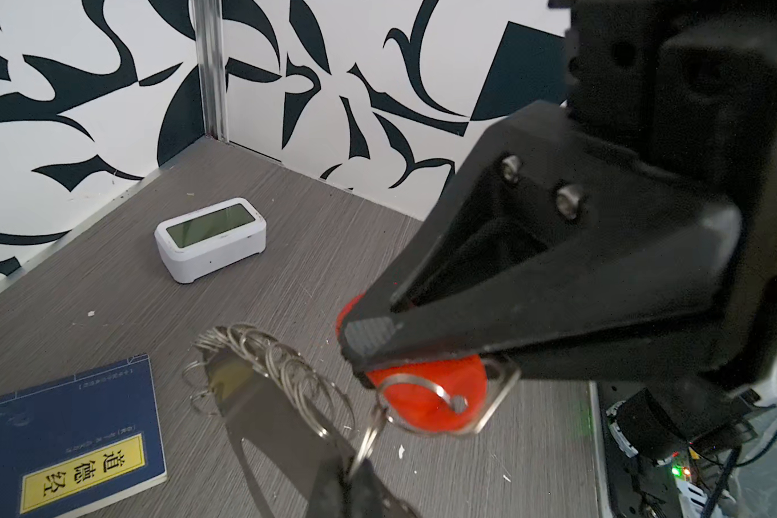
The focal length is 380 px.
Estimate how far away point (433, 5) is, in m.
0.540
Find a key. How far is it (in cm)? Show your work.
Location: (497, 392)
Opposite edges: (387, 406), (510, 389)
Size in the image = sqrt((510 - 387)**2 + (406 - 389)**2) = 124 px
True size ~ 2.9 cm
Depth = focal length * true size / size in the image = 380 * 2.9 / 124 = 8.9 cm
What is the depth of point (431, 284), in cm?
11.0
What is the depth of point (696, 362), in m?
0.091
